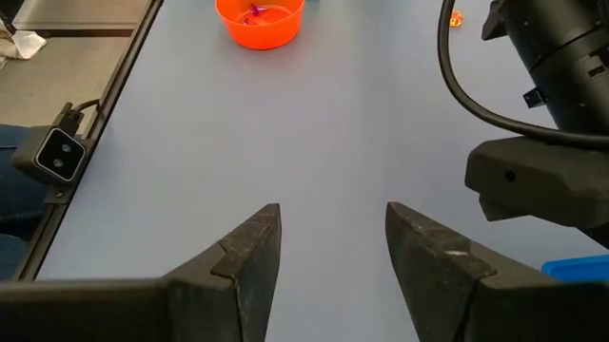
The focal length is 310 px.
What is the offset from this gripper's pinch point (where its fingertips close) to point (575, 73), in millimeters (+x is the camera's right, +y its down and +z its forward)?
(134, -69, 51)

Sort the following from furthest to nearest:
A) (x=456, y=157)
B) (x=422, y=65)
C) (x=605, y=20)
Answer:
(x=422, y=65)
(x=456, y=157)
(x=605, y=20)

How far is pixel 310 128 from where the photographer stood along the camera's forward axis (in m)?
0.350

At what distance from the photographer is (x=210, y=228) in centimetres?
29.7

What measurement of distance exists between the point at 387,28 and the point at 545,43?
0.289m

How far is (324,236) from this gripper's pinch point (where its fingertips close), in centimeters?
18.4

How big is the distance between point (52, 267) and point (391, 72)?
1.375 feet

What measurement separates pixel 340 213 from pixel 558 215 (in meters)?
0.185

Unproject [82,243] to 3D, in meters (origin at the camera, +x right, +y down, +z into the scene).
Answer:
(-0.212, 0.072, 0.295)

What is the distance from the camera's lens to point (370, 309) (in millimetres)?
255

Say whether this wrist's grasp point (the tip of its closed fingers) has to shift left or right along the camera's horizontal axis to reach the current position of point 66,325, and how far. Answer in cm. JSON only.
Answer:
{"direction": "left", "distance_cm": 3.8}

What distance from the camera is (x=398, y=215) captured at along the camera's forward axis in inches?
3.68

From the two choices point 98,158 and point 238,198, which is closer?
point 238,198

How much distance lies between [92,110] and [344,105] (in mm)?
320

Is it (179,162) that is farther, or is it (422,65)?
(422,65)

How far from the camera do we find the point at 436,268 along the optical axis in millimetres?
73

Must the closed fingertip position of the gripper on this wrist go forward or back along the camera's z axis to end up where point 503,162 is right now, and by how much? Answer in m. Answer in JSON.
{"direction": "forward", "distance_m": 0.040}

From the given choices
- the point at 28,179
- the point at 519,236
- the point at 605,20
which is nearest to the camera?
the point at 605,20

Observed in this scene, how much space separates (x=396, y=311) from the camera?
253 millimetres

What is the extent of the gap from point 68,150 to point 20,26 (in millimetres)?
2119

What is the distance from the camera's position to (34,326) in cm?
3.5

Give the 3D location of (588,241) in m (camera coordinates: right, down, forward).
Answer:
(0.256, 0.064, 0.272)

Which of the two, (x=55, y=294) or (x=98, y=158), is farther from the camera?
(x=98, y=158)

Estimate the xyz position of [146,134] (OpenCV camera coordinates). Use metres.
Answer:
(-0.181, -0.041, 0.358)

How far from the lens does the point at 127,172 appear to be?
0.333 meters

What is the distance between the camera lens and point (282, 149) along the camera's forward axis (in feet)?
1.108

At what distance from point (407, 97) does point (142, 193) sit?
0.316 m
